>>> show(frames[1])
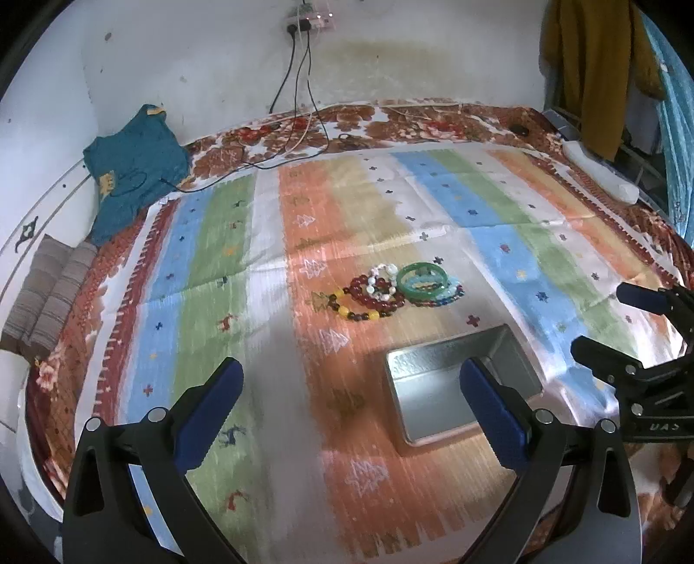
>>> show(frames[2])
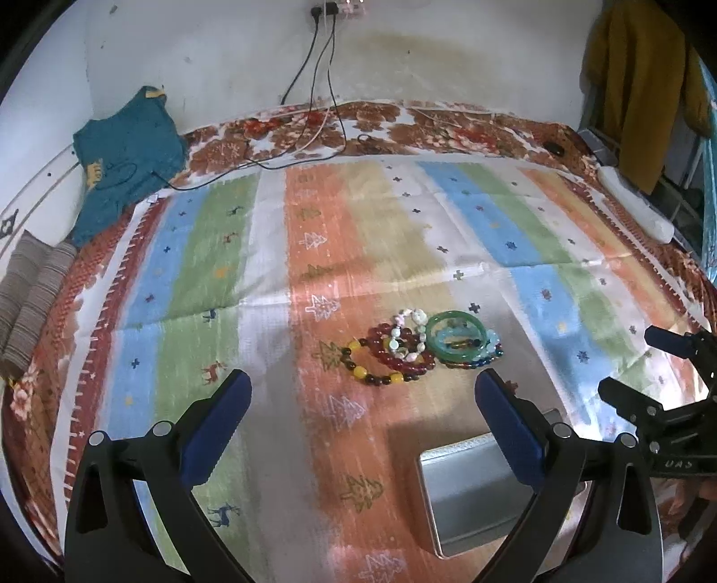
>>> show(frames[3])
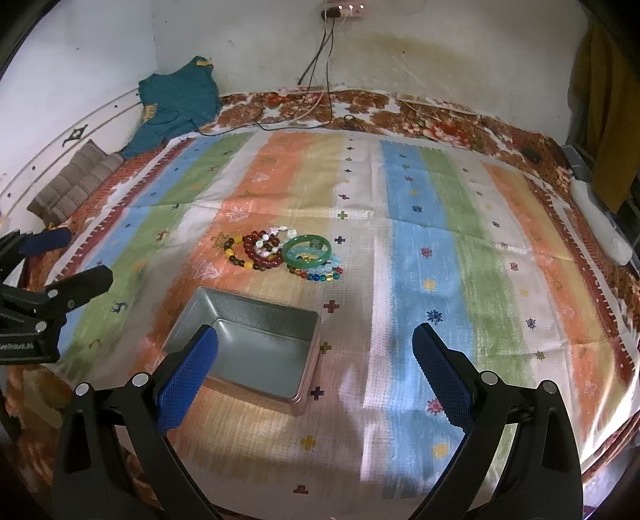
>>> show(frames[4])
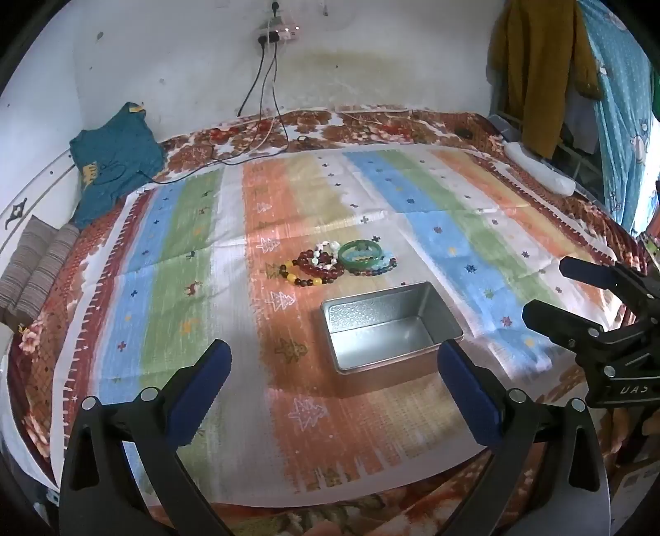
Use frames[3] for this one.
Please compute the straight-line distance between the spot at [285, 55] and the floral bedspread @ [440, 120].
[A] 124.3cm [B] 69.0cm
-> B
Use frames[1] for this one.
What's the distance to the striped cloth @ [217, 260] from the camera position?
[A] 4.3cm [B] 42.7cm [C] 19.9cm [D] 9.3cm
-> B
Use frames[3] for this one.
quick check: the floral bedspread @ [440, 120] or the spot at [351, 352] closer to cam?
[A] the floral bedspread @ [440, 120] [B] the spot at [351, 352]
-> B
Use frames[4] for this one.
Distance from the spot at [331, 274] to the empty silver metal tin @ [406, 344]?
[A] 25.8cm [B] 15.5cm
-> B
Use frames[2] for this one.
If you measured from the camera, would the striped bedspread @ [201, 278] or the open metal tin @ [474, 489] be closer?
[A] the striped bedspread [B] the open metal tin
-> B
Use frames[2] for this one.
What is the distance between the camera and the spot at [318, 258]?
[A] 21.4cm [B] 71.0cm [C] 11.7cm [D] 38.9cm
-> D
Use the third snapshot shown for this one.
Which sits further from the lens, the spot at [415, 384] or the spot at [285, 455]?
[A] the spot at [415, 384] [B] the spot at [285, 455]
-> A
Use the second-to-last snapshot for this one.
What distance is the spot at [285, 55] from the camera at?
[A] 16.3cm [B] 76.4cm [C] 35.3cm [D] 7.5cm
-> B
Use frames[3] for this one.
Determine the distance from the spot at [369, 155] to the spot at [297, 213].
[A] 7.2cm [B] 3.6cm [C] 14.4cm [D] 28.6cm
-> D
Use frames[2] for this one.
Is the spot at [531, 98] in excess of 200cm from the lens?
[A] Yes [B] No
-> B
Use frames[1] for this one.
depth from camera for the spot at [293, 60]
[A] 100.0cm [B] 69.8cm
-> B
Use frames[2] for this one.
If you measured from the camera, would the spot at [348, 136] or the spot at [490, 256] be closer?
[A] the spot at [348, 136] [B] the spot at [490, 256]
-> B
